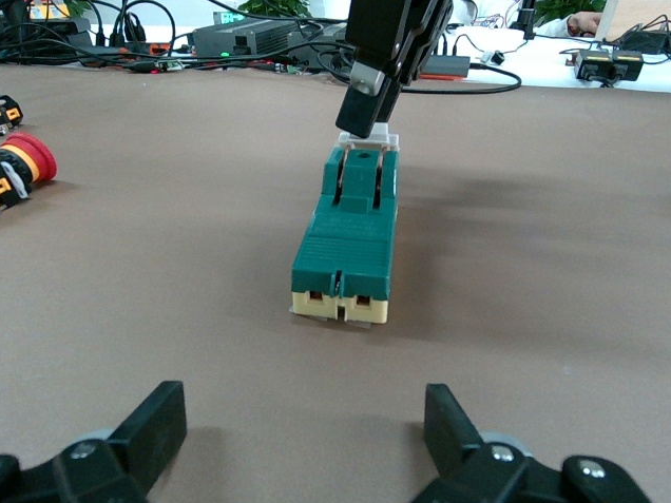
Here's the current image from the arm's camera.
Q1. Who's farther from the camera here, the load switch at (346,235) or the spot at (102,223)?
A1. the spot at (102,223)

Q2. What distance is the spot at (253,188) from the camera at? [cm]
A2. 31.1cm

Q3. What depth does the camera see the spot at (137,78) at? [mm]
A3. 637mm

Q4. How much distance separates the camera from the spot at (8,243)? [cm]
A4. 24.9cm

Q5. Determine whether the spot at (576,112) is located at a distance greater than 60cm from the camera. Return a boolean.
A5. false

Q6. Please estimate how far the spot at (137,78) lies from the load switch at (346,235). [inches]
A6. 23.4in

